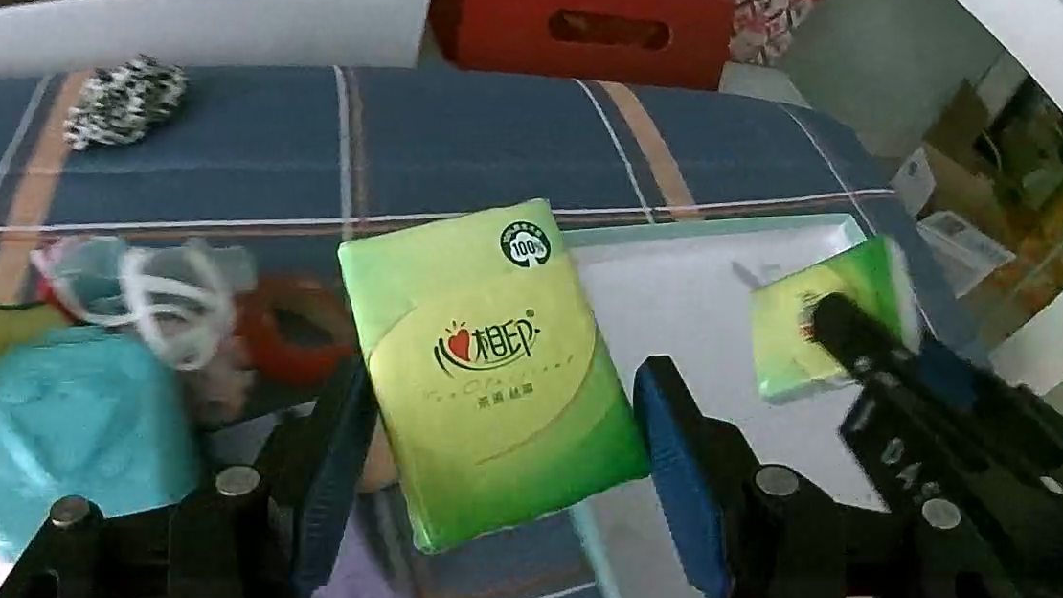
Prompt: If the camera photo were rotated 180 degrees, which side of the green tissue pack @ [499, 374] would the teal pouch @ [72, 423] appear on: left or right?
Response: right

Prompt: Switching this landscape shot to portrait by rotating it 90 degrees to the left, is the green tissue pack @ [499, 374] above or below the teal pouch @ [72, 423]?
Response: above

